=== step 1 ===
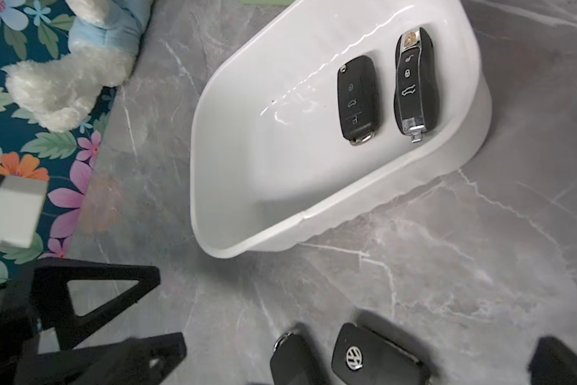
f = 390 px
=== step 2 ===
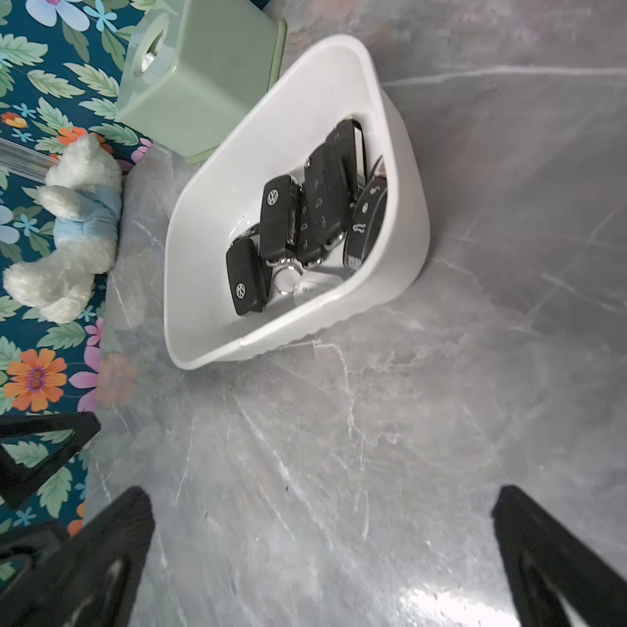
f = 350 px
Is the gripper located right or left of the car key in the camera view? right
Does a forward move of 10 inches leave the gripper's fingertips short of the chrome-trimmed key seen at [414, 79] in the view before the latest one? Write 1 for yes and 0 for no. 0
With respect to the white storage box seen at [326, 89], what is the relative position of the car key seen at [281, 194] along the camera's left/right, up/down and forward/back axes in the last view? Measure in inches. left by 1.3; down by 2.2; forward by 1.5
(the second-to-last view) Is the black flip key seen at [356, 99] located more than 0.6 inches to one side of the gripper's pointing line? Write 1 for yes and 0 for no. 1
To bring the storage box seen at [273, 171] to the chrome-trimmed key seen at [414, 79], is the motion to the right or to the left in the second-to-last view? right
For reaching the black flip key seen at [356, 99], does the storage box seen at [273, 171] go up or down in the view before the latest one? up
